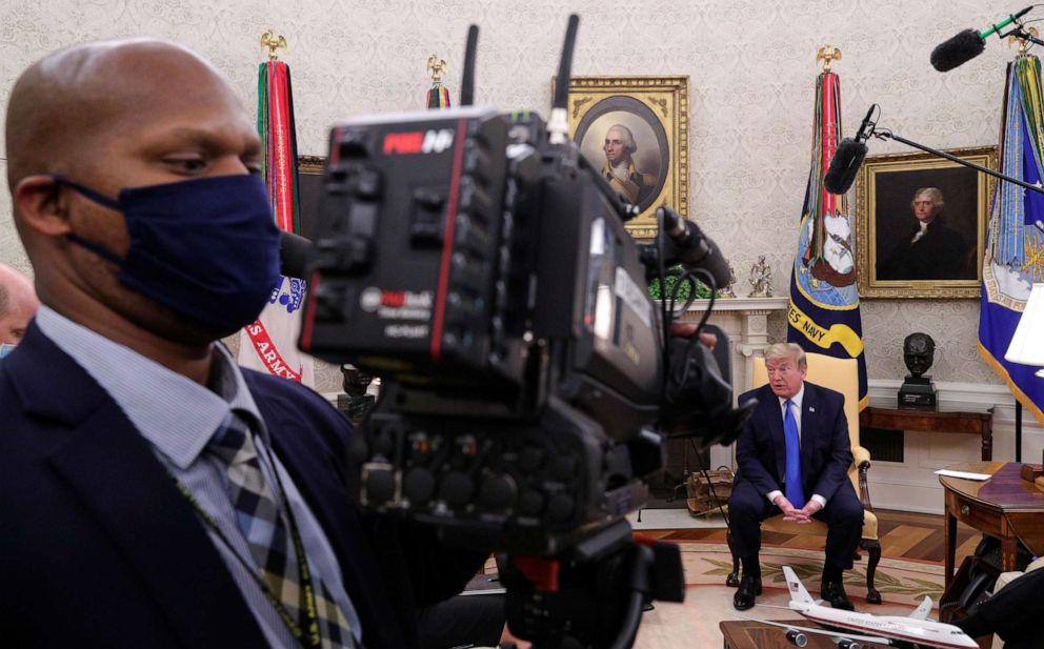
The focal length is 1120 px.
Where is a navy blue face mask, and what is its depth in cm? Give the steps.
Location: (198, 245)
Edge pixels: (53, 176), (278, 275)
Apparent size = √((278 - 53)² + (275 - 176)²) = 246 px
Actual size ≈ 21.8 cm
Depth = focal length × actual size / apparent size = 1120 × 21.8 / 246 = 99.3 cm
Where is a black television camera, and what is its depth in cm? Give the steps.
Location: (502, 328)
Edge pixels: (397, 114), (607, 547)
Apparent size = √((607 - 397)² + (547 - 114)²) = 481 px
Actual size ≈ 36.7 cm
Depth = focal length × actual size / apparent size = 1120 × 36.7 / 481 = 85.5 cm
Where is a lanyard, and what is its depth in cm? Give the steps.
Location: (303, 569)
Edge pixels: (173, 477), (320, 645)
Apparent size = √((320 - 173)² + (645 - 477)²) = 223 px
Actual size ≈ 19.7 cm
Depth = focal length × actual size / apparent size = 1120 × 19.7 / 223 = 98.9 cm
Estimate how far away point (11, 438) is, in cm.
91.9
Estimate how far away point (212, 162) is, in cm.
100.3
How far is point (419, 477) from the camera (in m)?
0.871
